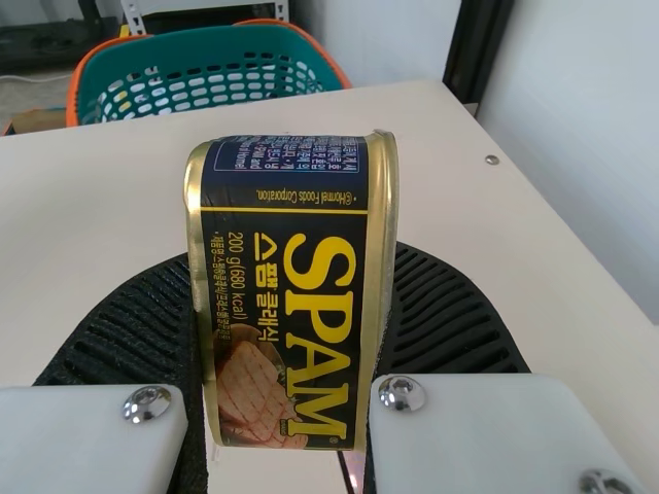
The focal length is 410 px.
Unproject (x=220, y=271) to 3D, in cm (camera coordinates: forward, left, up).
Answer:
(8.9, 2.4, -0.5)

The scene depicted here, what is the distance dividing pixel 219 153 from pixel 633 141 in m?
0.382

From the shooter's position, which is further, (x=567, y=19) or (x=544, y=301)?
(x=567, y=19)

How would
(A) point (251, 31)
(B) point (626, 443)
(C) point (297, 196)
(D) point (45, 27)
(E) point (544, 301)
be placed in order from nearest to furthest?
(C) point (297, 196) < (B) point (626, 443) < (E) point (544, 301) < (A) point (251, 31) < (D) point (45, 27)

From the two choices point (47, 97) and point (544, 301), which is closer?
point (544, 301)

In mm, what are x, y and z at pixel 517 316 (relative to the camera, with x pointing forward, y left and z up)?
(306, -142, -53)

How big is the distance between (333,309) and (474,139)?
0.413 metres

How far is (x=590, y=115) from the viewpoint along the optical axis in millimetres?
375

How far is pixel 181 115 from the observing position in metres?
0.479

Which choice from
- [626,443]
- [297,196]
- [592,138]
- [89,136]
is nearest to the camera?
[297,196]

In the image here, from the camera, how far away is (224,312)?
3.63 inches

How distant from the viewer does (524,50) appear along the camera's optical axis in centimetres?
44.1

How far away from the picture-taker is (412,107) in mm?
489

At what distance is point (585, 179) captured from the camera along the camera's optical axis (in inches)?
15.30

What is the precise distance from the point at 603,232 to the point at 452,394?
1.301 feet

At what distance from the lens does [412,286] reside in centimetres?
9.6

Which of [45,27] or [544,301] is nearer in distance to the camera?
[544,301]

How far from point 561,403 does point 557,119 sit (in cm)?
43.2

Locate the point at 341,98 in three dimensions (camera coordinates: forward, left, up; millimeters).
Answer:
(502, -14, 185)

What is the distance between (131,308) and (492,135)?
52.2cm

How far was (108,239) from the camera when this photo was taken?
14.01 inches

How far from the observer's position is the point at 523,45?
441 mm

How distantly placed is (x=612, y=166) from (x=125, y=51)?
24.93 inches
